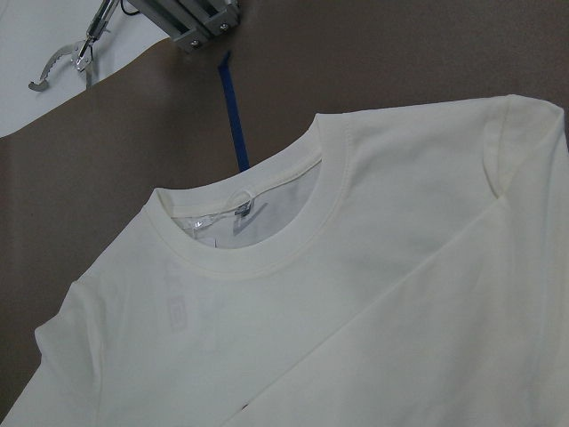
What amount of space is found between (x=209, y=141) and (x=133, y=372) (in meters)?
0.220

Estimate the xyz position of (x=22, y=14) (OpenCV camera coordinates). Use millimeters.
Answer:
(-472, -354, 732)

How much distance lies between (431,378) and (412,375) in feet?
0.041

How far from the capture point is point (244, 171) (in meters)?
0.358

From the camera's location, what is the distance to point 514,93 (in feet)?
0.907

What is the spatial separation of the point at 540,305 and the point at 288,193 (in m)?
0.190

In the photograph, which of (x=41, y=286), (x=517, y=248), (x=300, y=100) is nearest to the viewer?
(x=517, y=248)

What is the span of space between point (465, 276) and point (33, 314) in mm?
432

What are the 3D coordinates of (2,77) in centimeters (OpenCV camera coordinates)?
(-50.3, -23.9, 72.6)

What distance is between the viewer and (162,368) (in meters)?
0.359

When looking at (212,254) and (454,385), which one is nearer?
(454,385)

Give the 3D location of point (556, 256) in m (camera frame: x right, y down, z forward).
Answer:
(0.166, 0.027, 0.251)

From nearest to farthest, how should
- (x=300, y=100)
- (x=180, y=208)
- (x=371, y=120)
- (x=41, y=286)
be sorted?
1. (x=371, y=120)
2. (x=300, y=100)
3. (x=180, y=208)
4. (x=41, y=286)

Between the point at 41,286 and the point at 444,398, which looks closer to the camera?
the point at 444,398

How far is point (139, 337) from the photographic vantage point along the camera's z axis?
0.376 meters

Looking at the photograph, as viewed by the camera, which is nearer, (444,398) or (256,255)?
(444,398)

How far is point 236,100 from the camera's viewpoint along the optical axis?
0.373m

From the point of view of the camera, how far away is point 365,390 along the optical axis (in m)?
0.285

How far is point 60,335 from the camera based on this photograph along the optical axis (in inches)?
16.41

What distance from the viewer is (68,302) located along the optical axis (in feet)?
1.380

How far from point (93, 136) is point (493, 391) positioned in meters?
0.433

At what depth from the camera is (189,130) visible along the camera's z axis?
39.0cm
